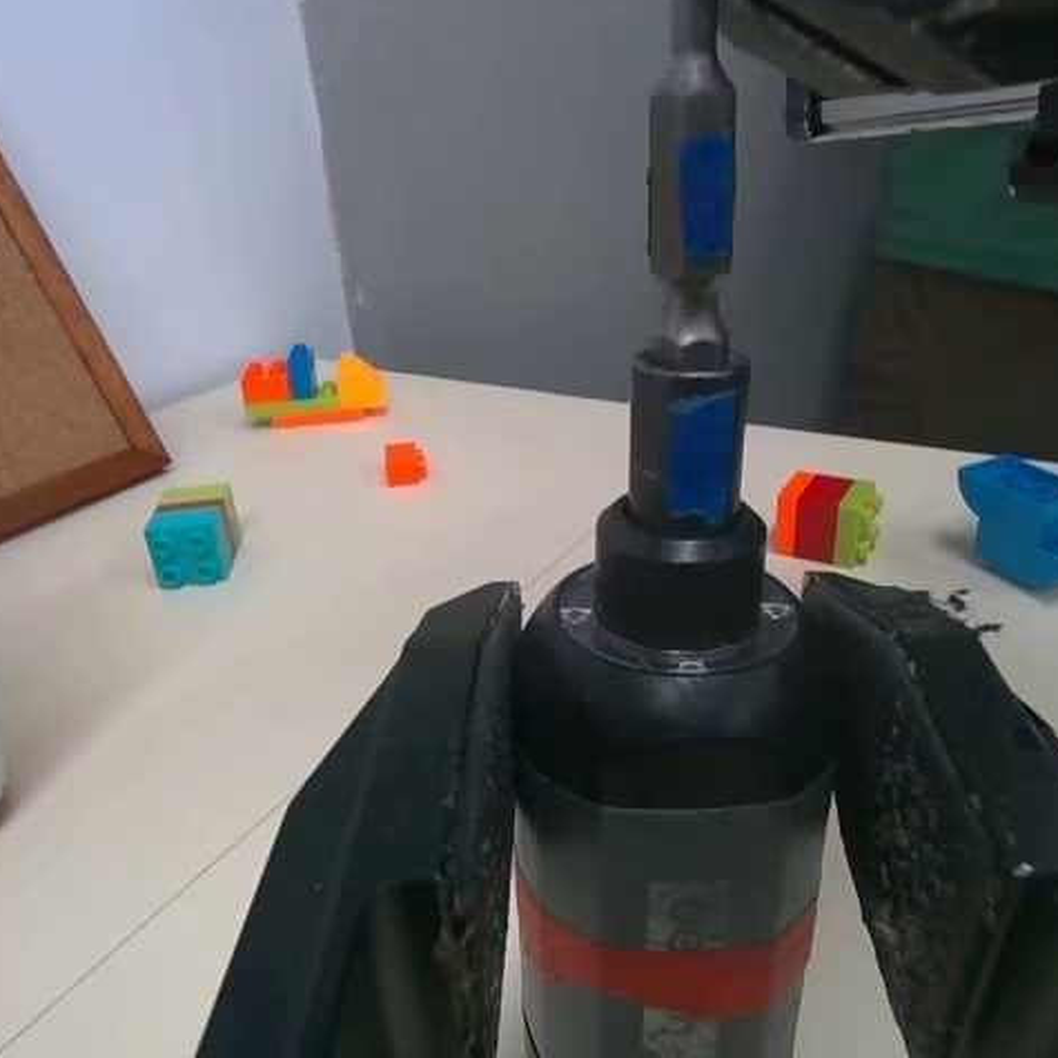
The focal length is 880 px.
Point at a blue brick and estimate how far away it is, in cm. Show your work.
Pixel: (185, 540)
Edge pixels: (149, 551), (229, 542)
Size in pixels = √((229 - 149)² + (551 - 542)²) = 81 px
Physical size ≈ 3.5 cm
Distance from the camera = focal length · physical size / size in pixels = 880 · 3.5 / 81 = 38.0 cm
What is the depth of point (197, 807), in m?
0.280
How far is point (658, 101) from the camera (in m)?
0.074
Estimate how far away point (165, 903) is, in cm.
24.6
